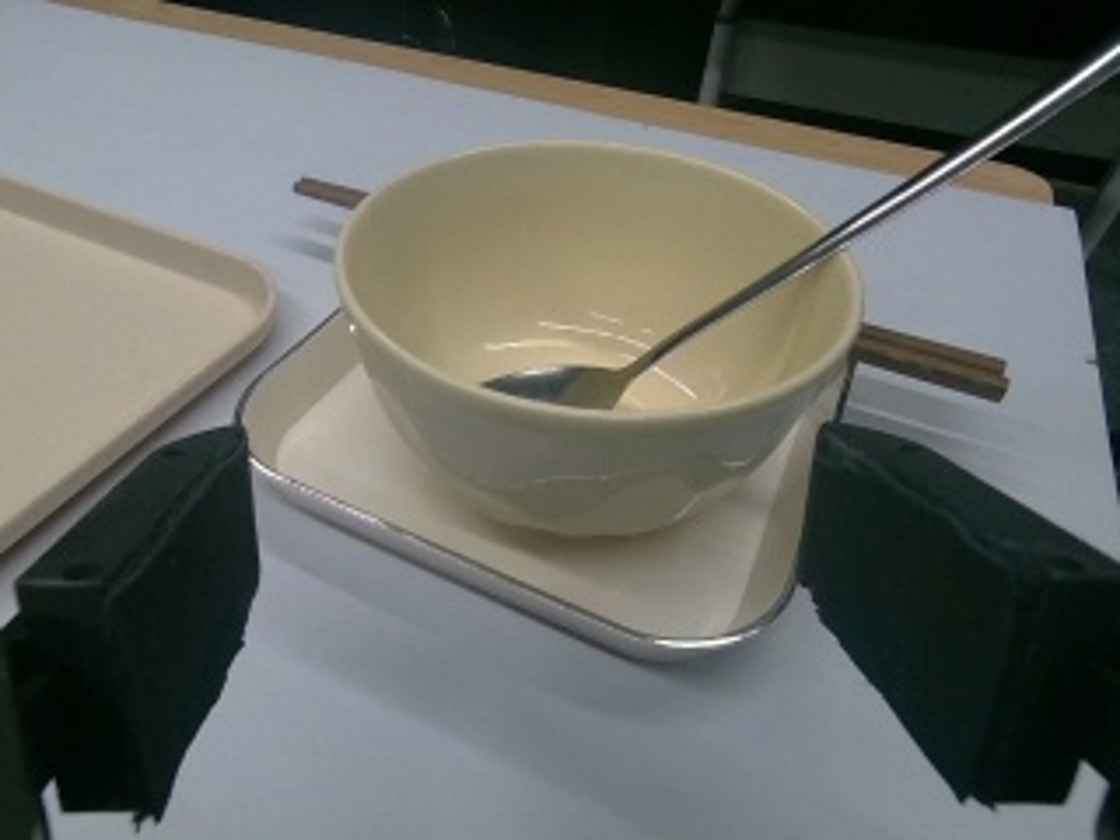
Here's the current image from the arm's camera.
How wide is the cream bowl at (530,257) from the gripper's point of view, in cm?
10.1 cm
